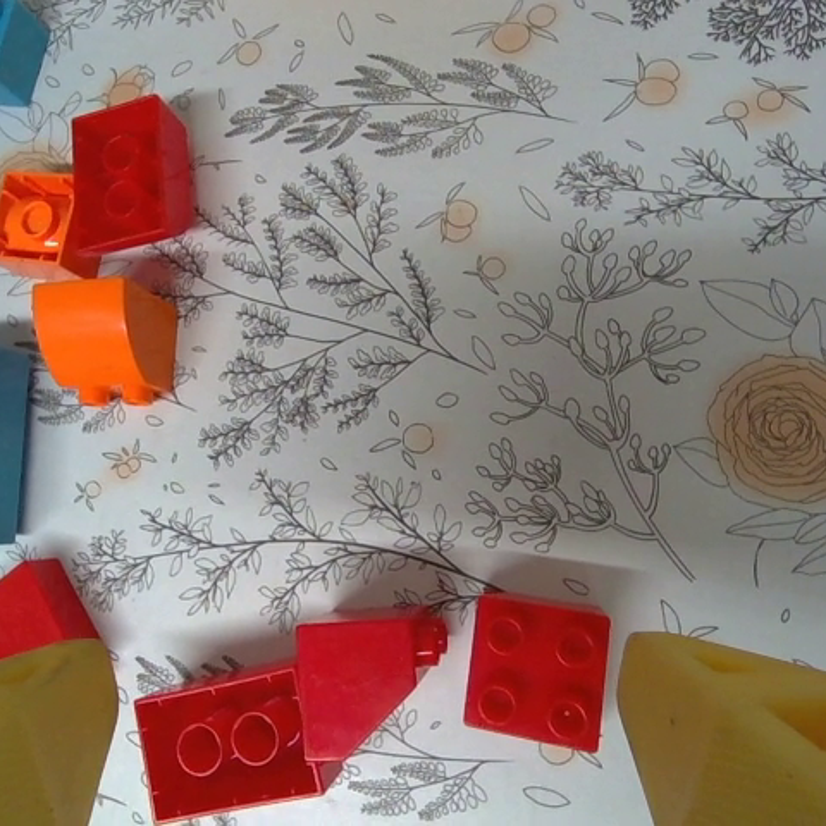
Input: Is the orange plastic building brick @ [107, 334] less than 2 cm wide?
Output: Nope
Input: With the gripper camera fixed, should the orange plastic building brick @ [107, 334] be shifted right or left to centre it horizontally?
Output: Right
